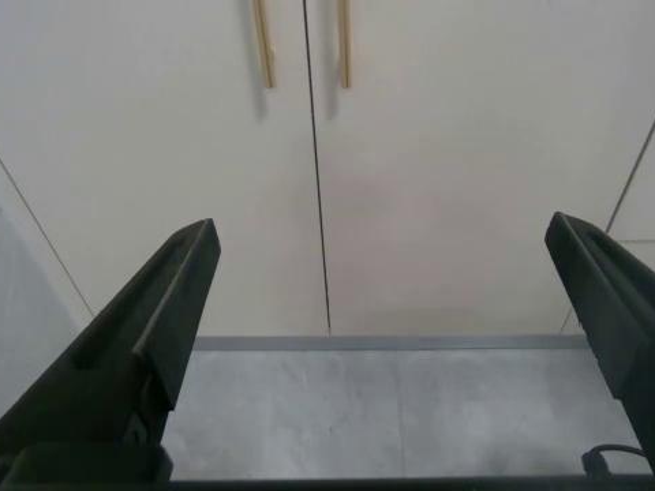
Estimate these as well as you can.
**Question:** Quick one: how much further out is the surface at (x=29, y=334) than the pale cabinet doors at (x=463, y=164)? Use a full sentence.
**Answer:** The surface at (x=29, y=334) is more remote from the camera than the pale cabinet doors at (x=463, y=164) by 3.9in.

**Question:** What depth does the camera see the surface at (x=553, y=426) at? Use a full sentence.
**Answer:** The photo places the surface at (x=553, y=426) at a depth of 27.2in.

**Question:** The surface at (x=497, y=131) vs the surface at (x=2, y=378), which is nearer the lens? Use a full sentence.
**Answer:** Checking the surface at (x=497, y=131) against the surface at (x=2, y=378), the one with less depth is the surface at (x=497, y=131).

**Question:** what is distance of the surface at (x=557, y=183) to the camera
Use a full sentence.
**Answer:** The surface at (x=557, y=183) lies at roughly 21.3in from the camera.

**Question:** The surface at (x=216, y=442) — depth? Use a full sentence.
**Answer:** The distance from the camera to the surface at (x=216, y=442) comes out to 28.0in.

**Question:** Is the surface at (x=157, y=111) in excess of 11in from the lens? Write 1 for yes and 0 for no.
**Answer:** 1

